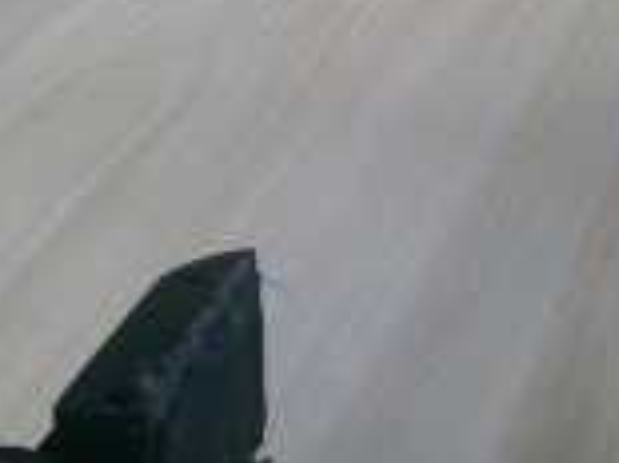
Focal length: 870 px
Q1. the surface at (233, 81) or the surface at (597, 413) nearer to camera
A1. Comparing the surface at (233, 81) and the surface at (597, 413), the smaller distance from the camera belongs to the surface at (597, 413).

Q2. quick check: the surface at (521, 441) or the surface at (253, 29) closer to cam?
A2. When the surface at (521, 441) and the surface at (253, 29) are compared by distance to the camera, the closer is the surface at (521, 441).

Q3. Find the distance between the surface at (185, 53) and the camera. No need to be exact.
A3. The estimated depth of the surface at (185, 53) from the camera is 11 inches.

